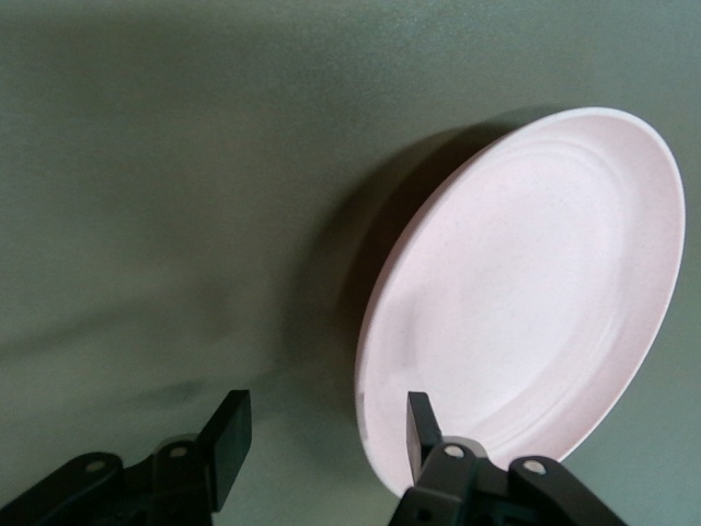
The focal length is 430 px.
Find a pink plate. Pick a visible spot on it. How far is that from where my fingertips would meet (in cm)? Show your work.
Where the fingertips would meet: pixel (327, 428), depth ≈ 16.4 cm
Pink plate: pixel (521, 295), depth ≈ 21.8 cm
Ahead = object depth − fingertip depth = 21.8 − 16.4 = 5.4 cm
Right of the fingertips ≈ 9.7 cm
Down from the fingertips ≈ -4.8 cm
Distance = √(ahead² + right² + down²) = √(5.4² + 9.7² + (-4.8)²) = 12.1 cm
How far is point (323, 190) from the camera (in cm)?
15.8
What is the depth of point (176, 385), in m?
0.159
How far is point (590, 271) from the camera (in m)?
0.234
